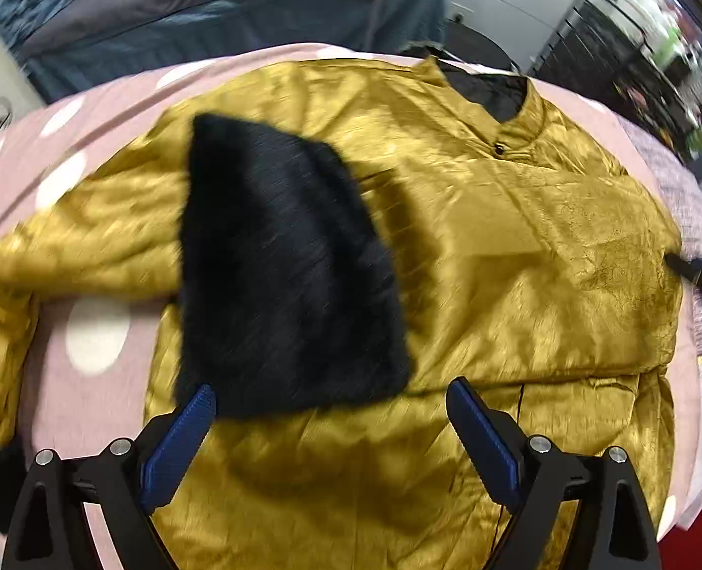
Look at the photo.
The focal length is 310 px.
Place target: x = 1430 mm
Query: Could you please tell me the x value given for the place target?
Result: The x value given for the place target is 1430 mm.
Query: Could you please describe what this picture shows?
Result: A shiny gold jacket with a fuzzy black cuff is spread out on a pink surface with white dots, with two black and blue gripper fingers in front of it.
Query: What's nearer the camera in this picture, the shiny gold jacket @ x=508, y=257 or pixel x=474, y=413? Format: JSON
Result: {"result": "pixel x=474, y=413"}
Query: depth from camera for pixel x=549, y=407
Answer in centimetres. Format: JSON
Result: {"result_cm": 17}
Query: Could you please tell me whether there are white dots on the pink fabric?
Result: Yes, there are.
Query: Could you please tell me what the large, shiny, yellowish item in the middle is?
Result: It is a jacket with long sleeves.
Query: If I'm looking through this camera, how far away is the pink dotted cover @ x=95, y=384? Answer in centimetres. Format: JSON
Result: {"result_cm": 17}
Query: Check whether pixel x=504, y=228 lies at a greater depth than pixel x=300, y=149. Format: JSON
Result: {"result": true}
